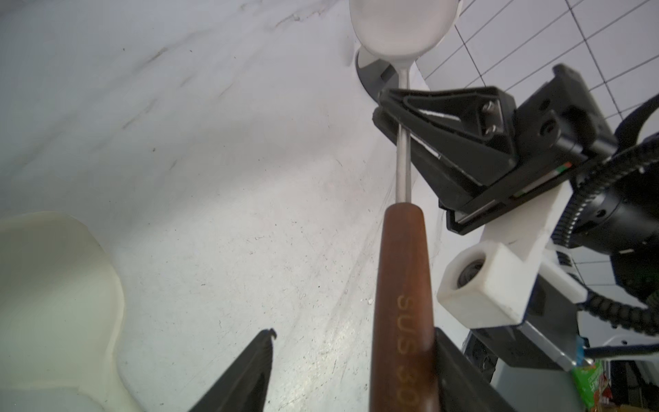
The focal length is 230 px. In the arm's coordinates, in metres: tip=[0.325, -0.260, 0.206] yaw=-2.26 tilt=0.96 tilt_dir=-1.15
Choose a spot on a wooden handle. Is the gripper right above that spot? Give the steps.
Wooden handle: at (403, 285)
Going straight down, the gripper lands at: (341, 337)
Offset right in the picture ≈ 0.011 m
Offset up in the picture ≈ 0.018 m
Picture right, in the arm's axes = (cos(yaw), sin(yaw)) = (cos(-2.26), sin(-2.26)) = (-0.636, -0.772)
Picture up, in the arm's axes = (-sin(yaw), cos(yaw)) = (0.772, -0.636)
Move = offset right * picture right + offset up * picture up = 0.011 * (-0.636, -0.772) + 0.018 * (0.772, -0.636) = (0.007, -0.020) m
Goal = tip + move = (0.325, -0.260) + (0.007, -0.020) = (0.332, -0.280) m
Length of the move = sqrt(0.007^2 + (-0.020)^2) = 0.021 m
Lined up (within 0.02 m)? 0.021 >= 0.02, so no
